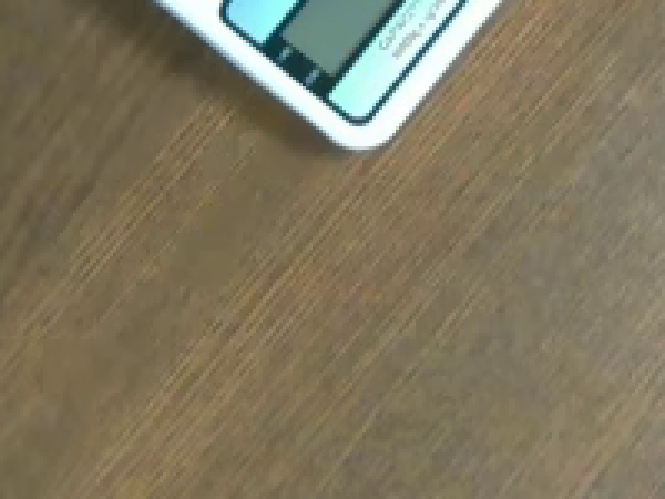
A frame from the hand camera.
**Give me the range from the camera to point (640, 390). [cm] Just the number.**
31.7

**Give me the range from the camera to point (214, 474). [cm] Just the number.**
32.0

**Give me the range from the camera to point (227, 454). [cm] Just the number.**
32.0

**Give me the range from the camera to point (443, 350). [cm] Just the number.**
32.0

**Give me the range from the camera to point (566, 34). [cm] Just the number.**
32.9

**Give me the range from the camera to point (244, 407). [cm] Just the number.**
32.1

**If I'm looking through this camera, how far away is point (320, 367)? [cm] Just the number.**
32.2

